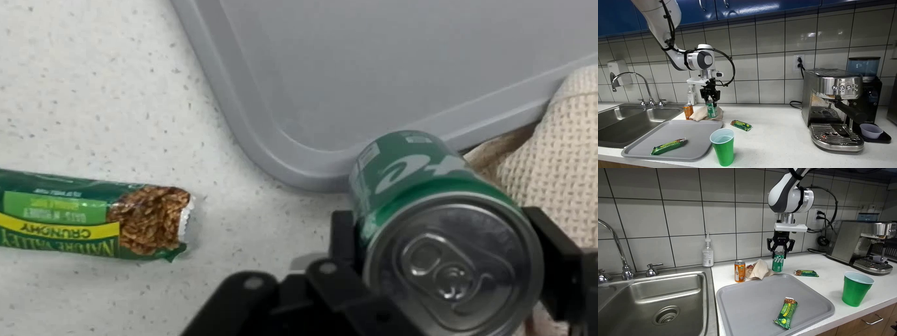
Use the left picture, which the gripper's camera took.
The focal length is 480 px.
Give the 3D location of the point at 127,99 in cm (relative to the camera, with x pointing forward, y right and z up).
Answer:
(27.7, -9.4, 3.8)

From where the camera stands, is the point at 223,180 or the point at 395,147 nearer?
the point at 395,147

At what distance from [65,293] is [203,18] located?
19.3cm

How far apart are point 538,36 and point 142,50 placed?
0.216 metres

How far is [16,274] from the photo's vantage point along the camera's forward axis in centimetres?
30.9

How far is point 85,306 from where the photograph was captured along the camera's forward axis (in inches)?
12.33

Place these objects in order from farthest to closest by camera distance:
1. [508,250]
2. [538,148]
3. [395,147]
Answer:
[538,148] → [395,147] → [508,250]

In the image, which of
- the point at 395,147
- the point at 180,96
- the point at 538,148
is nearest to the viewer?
the point at 395,147

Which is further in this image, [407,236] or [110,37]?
[110,37]

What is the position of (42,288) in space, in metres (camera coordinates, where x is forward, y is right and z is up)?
(0.311, -0.157, -0.075)

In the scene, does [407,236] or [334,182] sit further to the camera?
[334,182]

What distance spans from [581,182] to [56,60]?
0.905ft

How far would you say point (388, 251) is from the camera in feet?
0.460

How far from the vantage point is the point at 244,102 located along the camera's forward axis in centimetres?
26.0

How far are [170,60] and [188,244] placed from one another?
0.109m

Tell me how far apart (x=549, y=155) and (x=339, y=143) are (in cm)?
11.2

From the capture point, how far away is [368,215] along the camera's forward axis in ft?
0.493

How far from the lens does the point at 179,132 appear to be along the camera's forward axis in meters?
0.280

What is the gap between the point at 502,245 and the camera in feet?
0.448

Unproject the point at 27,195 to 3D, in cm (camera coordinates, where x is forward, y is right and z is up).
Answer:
(26.8, -14.2, -1.5)

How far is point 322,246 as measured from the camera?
29.4 cm

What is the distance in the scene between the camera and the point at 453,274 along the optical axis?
140 millimetres

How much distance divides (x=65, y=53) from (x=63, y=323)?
0.552 ft
